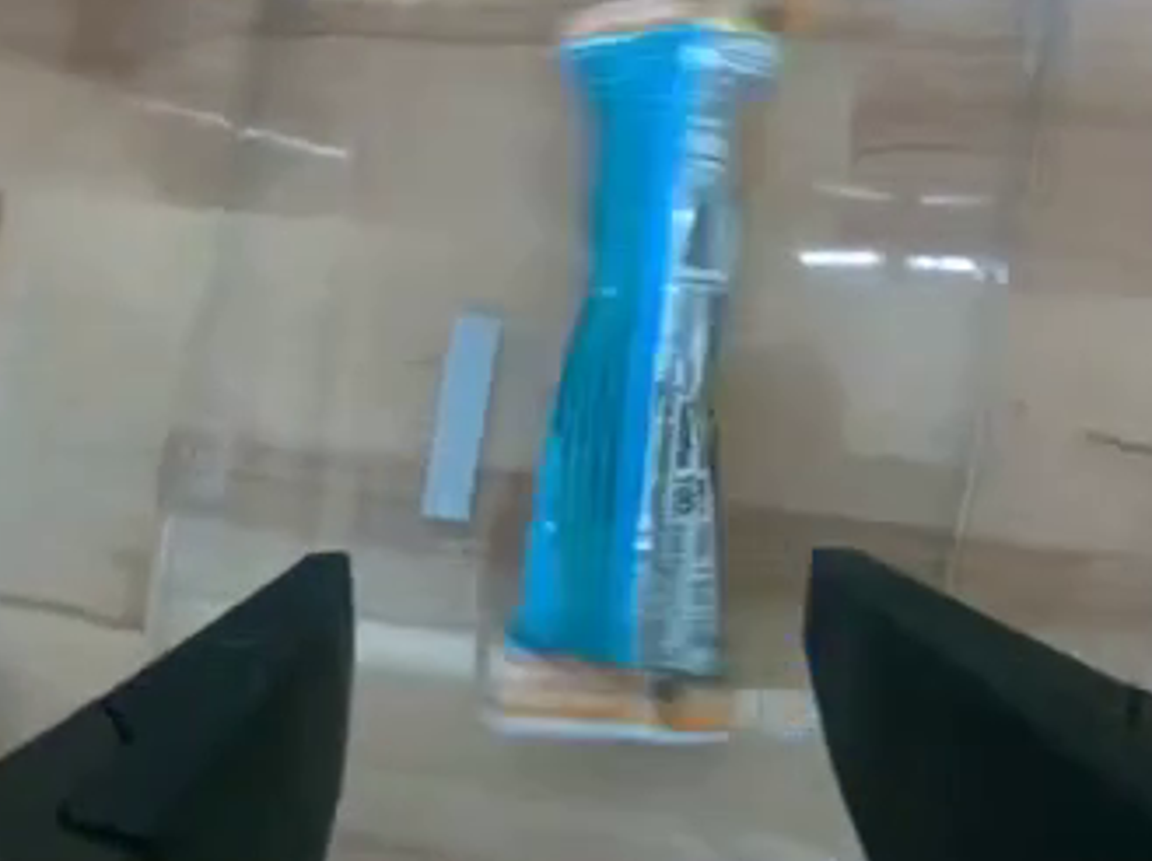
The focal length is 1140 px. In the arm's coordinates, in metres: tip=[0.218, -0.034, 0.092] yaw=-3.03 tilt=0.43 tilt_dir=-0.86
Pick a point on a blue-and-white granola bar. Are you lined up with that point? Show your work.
Blue-and-white granola bar: at (649, 393)
Where the gripper would land: (691, 521)
Error right in the picture ≈ -0.007 m
Error up in the picture ≈ 0.021 m
Picture right, in the arm's axes = (cos(yaw), sin(yaw)) = (cos(-3.03), sin(-3.03)) = (-0.994, -0.111)
Picture up, in the arm's axes = (-sin(yaw), cos(yaw)) = (0.111, -0.994)
Move = error right × picture right + error up × picture up = -0.007 × (-0.994, -0.111) + 0.021 × (0.111, -0.994) = (0.009, -0.020) m
Goal = tip + move = (0.218, -0.034) + (0.009, -0.020) = (0.227, -0.054) m
Length of the move = √(0.009² + (-0.020)²) = 0.022 m
Lined up (within 0.02 m)? 0.022 ≥ 0.02, so no
